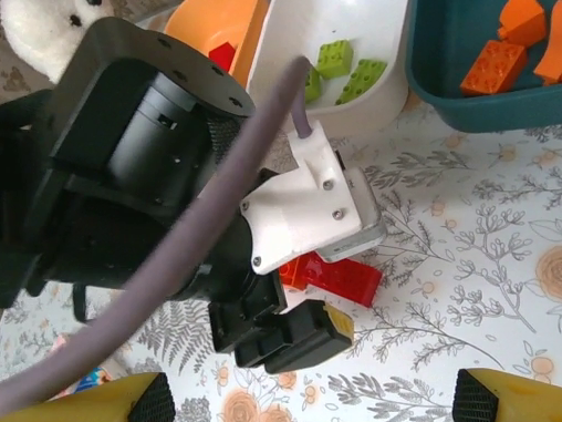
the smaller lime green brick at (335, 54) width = 39 mm
